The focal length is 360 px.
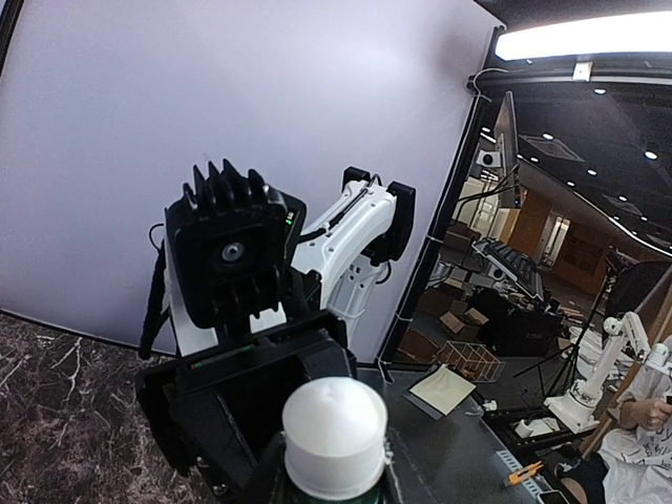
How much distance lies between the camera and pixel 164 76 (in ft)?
1.814

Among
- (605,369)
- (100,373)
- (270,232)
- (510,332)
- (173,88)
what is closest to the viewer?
(270,232)

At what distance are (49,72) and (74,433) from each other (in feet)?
2.068

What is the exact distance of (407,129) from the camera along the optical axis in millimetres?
705

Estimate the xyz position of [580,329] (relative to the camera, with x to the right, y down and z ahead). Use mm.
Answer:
(3050, 913, 3552)

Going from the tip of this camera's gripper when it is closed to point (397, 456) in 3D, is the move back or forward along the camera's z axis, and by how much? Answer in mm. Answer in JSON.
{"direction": "back", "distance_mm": 17}

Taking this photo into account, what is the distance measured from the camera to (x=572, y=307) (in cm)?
364.9

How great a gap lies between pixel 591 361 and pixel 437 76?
3835 millimetres

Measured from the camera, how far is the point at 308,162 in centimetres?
67.8

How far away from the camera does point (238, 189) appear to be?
11.4 cm

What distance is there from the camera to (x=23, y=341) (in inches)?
19.43

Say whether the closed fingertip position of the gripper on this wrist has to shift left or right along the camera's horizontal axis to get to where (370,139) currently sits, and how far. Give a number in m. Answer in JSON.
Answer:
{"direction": "right", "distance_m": 0.083}

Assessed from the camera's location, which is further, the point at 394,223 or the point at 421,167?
the point at 421,167

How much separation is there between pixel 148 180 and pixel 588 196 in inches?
210.12

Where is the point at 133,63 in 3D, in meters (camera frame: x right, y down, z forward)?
(-0.352, -0.345, 0.528)

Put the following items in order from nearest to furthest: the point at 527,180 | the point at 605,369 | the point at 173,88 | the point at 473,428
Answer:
the point at 173,88 < the point at 473,428 < the point at 605,369 < the point at 527,180

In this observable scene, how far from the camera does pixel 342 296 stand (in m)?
0.492

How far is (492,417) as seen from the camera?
0.752m

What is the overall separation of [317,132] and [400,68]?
221 mm

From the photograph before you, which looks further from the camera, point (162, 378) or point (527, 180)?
point (527, 180)

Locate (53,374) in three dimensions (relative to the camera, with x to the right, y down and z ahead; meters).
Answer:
(-0.467, 0.206, 0.467)

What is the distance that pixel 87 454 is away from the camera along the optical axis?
0.369 meters

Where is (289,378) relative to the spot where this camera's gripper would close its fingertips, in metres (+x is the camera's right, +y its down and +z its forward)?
(-0.019, 0.000, 0.057)

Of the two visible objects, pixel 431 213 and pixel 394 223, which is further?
pixel 431 213

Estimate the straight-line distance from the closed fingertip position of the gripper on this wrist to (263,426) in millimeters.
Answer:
69

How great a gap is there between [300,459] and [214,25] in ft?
2.268

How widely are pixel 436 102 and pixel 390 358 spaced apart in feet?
2.031
